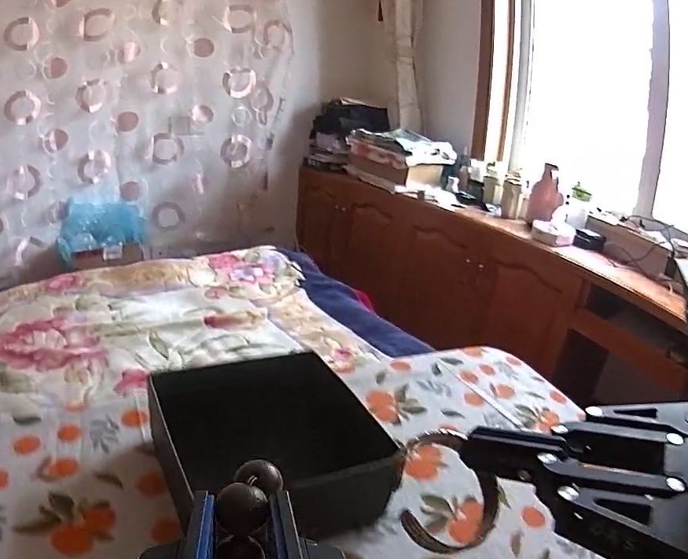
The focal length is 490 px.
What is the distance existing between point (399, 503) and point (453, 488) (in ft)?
0.159

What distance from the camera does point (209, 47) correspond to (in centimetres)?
191.8

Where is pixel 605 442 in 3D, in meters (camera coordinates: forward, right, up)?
(0.199, 0.129, -0.068)

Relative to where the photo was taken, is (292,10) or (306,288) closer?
(306,288)

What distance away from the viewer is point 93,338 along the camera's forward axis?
3.244ft

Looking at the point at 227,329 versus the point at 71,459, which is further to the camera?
the point at 227,329

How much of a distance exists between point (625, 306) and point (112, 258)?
1.804 m

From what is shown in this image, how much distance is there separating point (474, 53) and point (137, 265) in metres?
1.655

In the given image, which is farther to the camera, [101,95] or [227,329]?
[101,95]

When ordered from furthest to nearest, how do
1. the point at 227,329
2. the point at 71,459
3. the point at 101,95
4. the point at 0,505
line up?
the point at 101,95, the point at 227,329, the point at 71,459, the point at 0,505

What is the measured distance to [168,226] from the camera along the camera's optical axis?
207.0cm

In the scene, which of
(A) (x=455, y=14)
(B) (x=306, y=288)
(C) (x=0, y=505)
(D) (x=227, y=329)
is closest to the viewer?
(C) (x=0, y=505)

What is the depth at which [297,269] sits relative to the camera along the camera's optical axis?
1.522m

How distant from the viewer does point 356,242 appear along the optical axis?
6.910 ft

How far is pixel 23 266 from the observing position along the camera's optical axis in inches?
68.04

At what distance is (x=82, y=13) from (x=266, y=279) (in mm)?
1372

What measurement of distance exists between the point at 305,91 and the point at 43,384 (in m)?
1.894

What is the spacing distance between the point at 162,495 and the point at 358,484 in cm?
12.8

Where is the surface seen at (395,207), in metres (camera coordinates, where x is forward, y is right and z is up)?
(1.902, 0.209, 0.288)

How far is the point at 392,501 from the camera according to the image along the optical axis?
1.002 ft

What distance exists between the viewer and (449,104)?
2103 mm

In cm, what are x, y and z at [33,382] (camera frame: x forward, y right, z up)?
(78.7, -60.1, -18.1)

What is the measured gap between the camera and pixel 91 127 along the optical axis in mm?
1761
